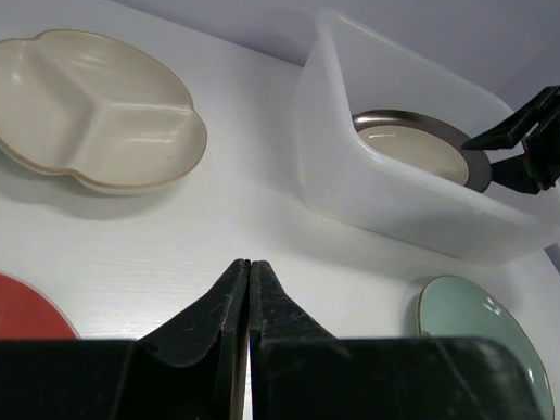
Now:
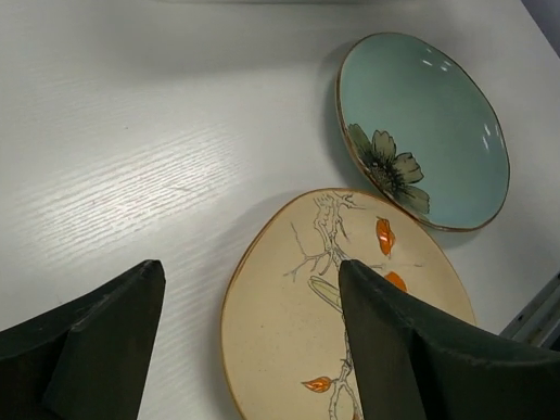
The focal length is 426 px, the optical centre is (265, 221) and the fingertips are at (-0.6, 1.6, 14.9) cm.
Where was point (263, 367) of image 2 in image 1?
out of view
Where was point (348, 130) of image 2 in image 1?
[422, 334]
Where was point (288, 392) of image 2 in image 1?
out of view
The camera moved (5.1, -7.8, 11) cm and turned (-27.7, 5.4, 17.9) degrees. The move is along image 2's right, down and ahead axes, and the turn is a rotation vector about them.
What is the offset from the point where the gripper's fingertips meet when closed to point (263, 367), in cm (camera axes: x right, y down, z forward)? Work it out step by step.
Match in image 1: out of view, so can't triangulate
Depth ≈ 25.7 cm
Right of the camera = (x - centre x) · depth / focal length = (263 - 265) · 25.7 / 426 = -0.1 cm
Down from the camera = (y - centre y) · depth / focal length = (367 - 221) · 25.7 / 426 = 8.8 cm
From the fingertips = (right, down, depth) - fingertips = (-0.1, 8.8, 25.7) - (-0.6, 1.6, 14.9) = (0.5, 7.2, 10.8) cm
Would the fingertips close on that exact spot? no
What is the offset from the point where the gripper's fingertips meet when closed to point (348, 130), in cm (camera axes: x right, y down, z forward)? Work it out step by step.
Match in image 1: (422, 334)
Lens distortion: small
Corrected for the turn = (422, 334) rotated by (27.7, -5.4, -17.9) degrees = (374, 79)
Parallax in y = 79 - 130 = -51 px
Pixels from centre = 79 - 221 = -142 px
Depth = (focal length · move down - pixels from centre · move ahead) / parallax = (426 · (-7.8) - (-142) · 11) / (-51) = (-3322.8 - (-1562)) / (-51) = -1760.8 / (-51) = 34.5 cm
Right of the camera = (x - centre x) · depth / focal length = (348 - 265) · 34.5 / 426 = 6.7 cm
Down from the camera = (y - centre y) · depth / focal length = (130 - 221) · 34.5 / 426 = -7.4 cm
From the fingertips = (right, down, depth) - fingertips = (6.7, -7.4, 34.5) - (-0.6, 1.6, 14.9) = (7.3, -9.0, 19.6) cm
Would the fingertips close on that exact spot? no
